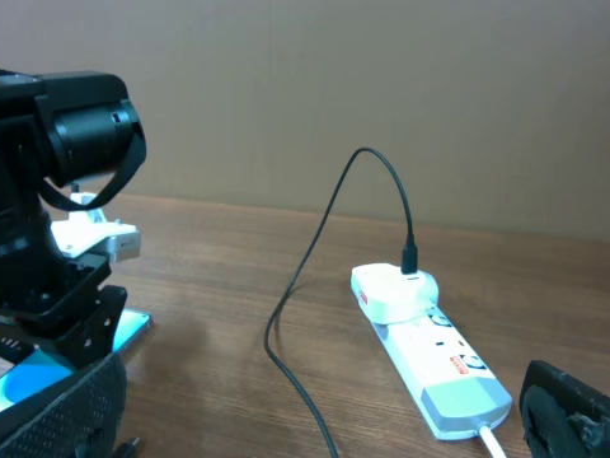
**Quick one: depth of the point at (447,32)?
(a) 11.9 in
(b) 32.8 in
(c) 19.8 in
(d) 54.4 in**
c

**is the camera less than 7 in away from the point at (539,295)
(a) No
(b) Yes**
a

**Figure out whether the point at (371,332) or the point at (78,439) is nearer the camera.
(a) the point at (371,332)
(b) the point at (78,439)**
b

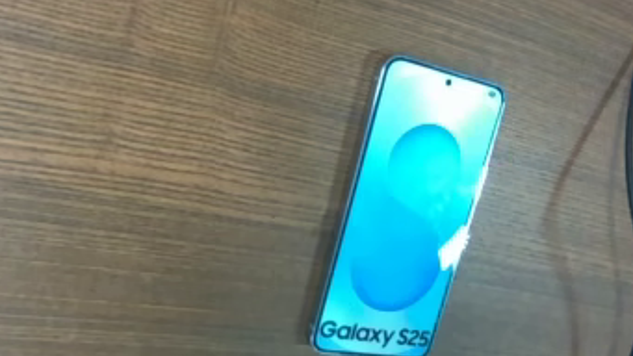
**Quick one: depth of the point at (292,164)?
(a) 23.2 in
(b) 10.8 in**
b

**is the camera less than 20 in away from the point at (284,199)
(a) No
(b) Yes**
b

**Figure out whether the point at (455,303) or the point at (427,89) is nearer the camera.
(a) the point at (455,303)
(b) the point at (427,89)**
b

